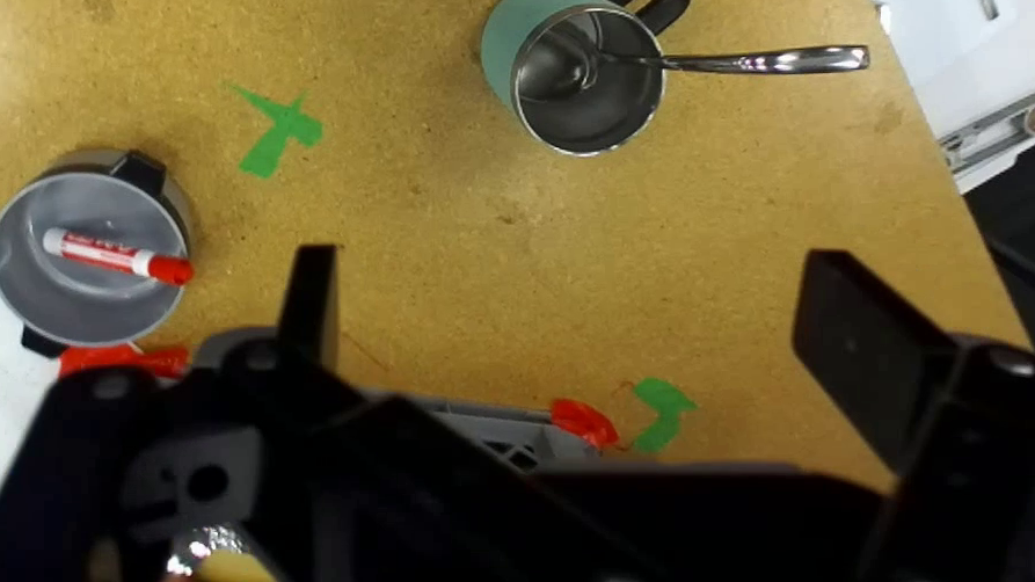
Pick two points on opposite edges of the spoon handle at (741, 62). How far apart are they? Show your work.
True span ~ 11.4 cm
Edge pixels: (655, 66), (868, 58)
Span in the image = sqrt((868 - 655)**2 + (66 - 58)**2) = 213 px
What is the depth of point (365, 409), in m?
0.097
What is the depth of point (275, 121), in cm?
58.8
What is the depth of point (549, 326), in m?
0.673
